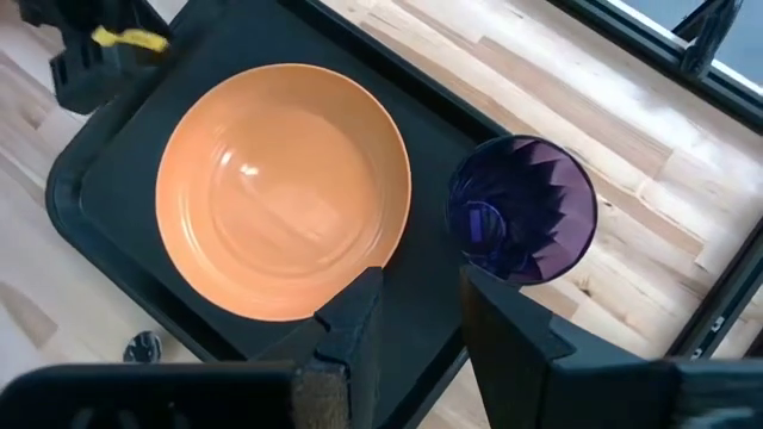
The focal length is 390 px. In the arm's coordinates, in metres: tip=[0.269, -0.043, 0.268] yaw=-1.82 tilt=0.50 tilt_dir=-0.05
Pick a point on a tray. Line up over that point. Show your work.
Tray: pixel (266, 31)
Going straight down, the gripper lands at: (430, 271)
Error right in the picture ≈ -0.177 m
Error up in the picture ≈ 0.265 m
Picture right, in the arm's axes = (cos(yaw), sin(yaw)) = (cos(-1.82), sin(-1.82)) = (-0.247, -0.969)
Picture up, in the arm's axes = (-sin(yaw), cos(yaw)) = (0.969, -0.247)
Move = error right × picture right + error up × picture up = -0.177 × (-0.247, -0.969) + 0.265 × (0.969, -0.247) = (0.301, 0.106) m
New position = tip + move = (0.269, -0.043) + (0.301, 0.106) = (0.570, 0.063) m
Distance to move = √(0.301² + 0.106²) = 0.319 m
Lined up to begin with (within 0.02 m)? 0.319 ≥ 0.02, so no
